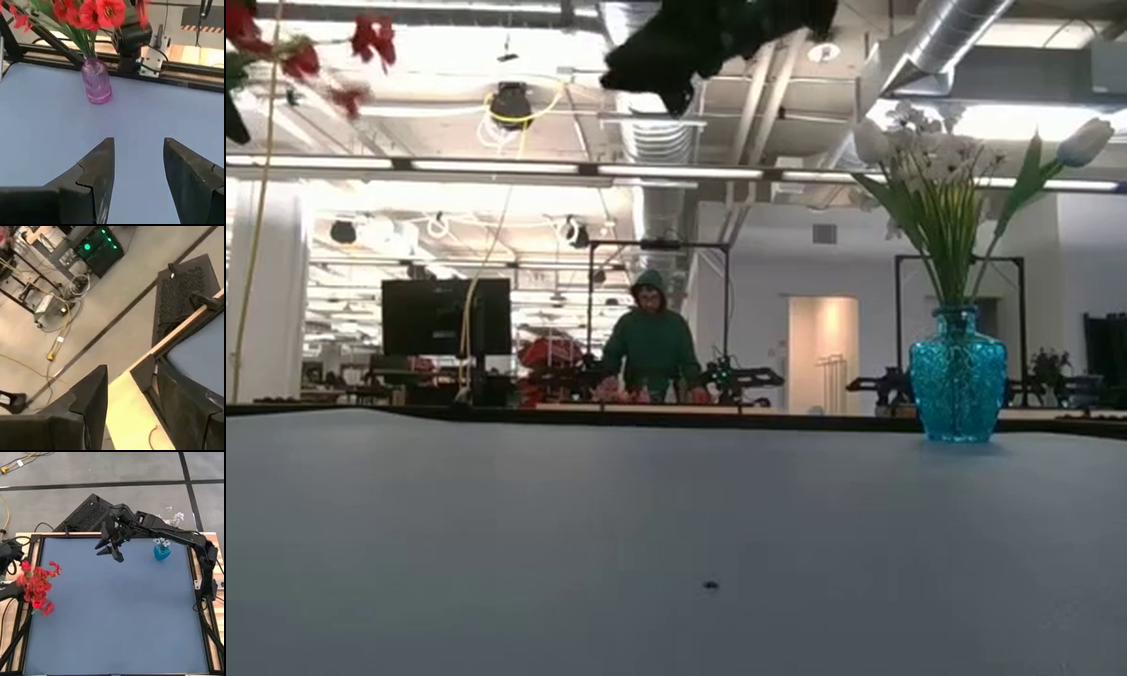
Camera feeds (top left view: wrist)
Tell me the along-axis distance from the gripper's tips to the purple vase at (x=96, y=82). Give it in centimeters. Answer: 34.6 cm.
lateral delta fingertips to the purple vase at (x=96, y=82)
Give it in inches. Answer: 2.6 in to the left.
